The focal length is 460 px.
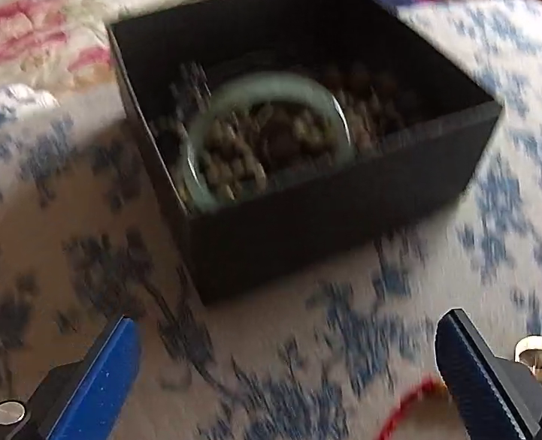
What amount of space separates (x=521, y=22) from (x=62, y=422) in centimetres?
40.3

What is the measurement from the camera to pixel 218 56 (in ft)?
0.752

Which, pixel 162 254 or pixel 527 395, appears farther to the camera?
pixel 162 254

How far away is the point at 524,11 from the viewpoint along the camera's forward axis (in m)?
0.334

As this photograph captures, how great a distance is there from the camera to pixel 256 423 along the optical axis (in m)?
0.142

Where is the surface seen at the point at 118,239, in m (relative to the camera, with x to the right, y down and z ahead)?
(-0.064, 0.008, 0.186)

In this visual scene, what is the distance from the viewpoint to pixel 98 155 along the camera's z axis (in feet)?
0.705

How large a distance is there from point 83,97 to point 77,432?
211mm

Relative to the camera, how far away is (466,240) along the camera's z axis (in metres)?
0.187

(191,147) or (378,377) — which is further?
(191,147)

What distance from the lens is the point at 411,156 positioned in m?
0.149

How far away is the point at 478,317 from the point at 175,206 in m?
0.121

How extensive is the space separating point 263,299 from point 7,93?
0.626 m

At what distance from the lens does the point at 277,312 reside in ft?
0.551

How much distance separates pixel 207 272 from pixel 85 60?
2.414 ft

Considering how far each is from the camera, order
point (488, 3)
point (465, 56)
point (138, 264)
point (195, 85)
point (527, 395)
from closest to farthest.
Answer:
point (527, 395), point (138, 264), point (195, 85), point (465, 56), point (488, 3)

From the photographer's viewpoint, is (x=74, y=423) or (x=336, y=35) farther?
(x=336, y=35)

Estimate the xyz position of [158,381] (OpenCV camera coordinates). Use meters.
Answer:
(-0.039, 0.056, 0.150)

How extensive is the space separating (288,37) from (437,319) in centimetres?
16.4

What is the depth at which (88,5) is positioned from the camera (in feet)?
2.925

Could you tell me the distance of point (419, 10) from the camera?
315 mm

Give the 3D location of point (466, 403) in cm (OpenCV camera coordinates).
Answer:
(4.2, 4.0, 8.8)

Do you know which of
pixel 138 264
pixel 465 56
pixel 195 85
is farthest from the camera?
pixel 465 56
